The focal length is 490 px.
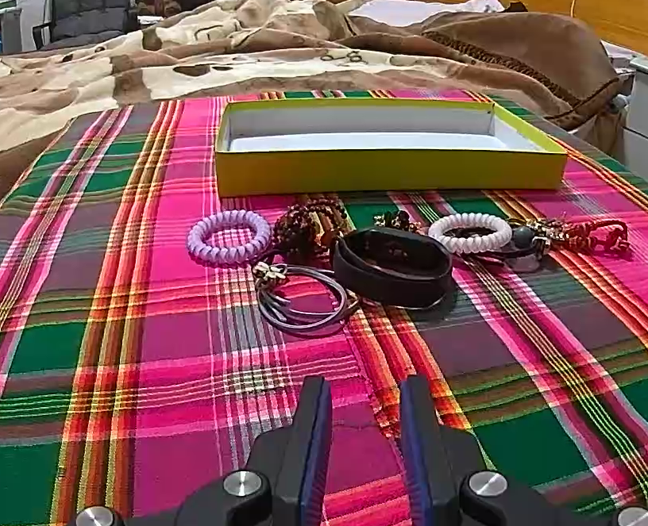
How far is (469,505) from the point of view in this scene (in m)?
0.073

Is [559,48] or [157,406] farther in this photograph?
[559,48]

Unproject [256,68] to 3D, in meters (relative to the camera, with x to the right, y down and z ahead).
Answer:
(-0.144, -0.398, 0.943)

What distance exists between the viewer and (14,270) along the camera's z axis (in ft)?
0.866

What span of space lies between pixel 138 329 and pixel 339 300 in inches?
4.01

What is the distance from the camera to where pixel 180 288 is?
0.831 ft

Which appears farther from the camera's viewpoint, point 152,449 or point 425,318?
point 425,318

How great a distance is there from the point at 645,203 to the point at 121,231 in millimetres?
426

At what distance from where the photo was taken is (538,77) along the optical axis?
3.126ft

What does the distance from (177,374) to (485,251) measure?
0.182 meters

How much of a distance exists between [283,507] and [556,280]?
0.239 metres

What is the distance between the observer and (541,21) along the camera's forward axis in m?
0.976

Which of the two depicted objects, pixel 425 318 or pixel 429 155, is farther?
pixel 429 155

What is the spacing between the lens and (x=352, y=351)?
215mm

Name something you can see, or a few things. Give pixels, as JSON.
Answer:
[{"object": "white coil band", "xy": [469, 232]}, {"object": "purple coil band", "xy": [229, 236]}, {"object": "black bracelet", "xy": [394, 266]}]

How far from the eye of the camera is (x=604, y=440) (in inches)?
6.50

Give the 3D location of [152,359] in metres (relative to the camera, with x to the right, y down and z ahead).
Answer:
(-0.078, 0.043, 0.207)

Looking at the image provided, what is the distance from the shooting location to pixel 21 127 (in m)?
0.688
